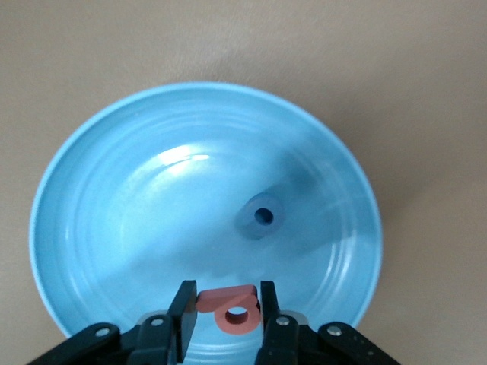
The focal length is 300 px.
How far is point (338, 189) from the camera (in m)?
0.167
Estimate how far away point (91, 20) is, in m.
0.155
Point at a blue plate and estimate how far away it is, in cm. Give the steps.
Location: (114, 190)
Edges: (31, 212), (376, 202)
Span in the image = sqrt((376 - 31)^2 + (212 - 202)^2) = 345 px
Actual span ≈ 18.4 cm
Distance = focal length * actual span / span in the image = 300 * 18.4 / 345 = 16.0 cm
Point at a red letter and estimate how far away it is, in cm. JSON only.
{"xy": [227, 310], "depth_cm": 14.3}
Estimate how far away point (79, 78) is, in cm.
16.2
